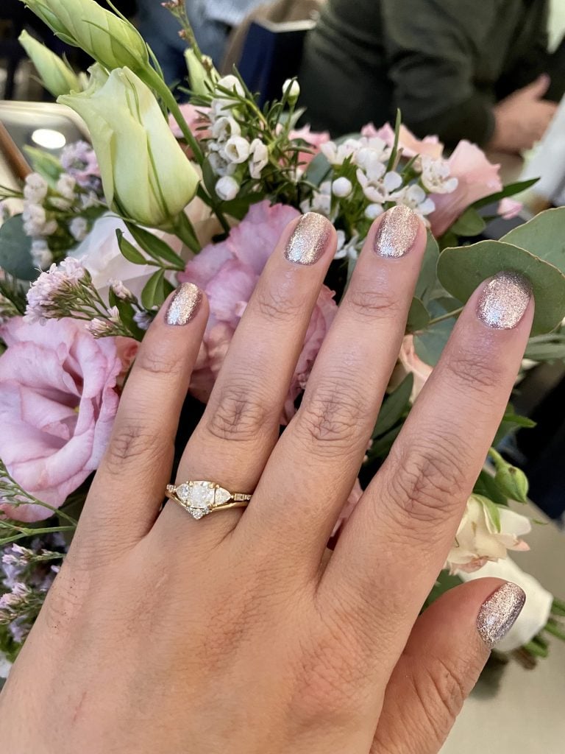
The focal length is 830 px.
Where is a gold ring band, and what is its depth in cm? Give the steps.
Position in the image: (205, 498)
Opposite edges: (165, 493), (249, 502)
Span in pixels = sqrt((249 - 165)^2 + (502 - 493)^2) = 84 px
Actual span: about 2.2 cm
Distance = focal length * actual span / span in pixels = 830 * 2.2 / 84 = 21.7 cm
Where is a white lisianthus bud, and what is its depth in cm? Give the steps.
Position in the image: (135, 149)
Opposite edges: (99, 76), (170, 222)
Span in pixels = sqrt((170 - 99)^2 + (222 - 76)^2) = 162 px
Actual span: about 4.0 cm
Distance = focal length * actual span / span in pixels = 830 * 4.0 / 162 = 20.5 cm
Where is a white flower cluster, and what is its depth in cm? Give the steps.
Position in the image: (376, 182)
Opposite edges: (302, 206), (456, 179)
Span in pixels = sqrt((456 - 302)^2 + (206 - 179)^2) = 156 px
Actual span: about 4.4 cm
Distance = focal length * actual span / span in pixels = 830 * 4.4 / 156 = 23.4 cm
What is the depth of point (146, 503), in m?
0.229
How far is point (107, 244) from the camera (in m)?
0.232
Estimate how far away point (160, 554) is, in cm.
22.2
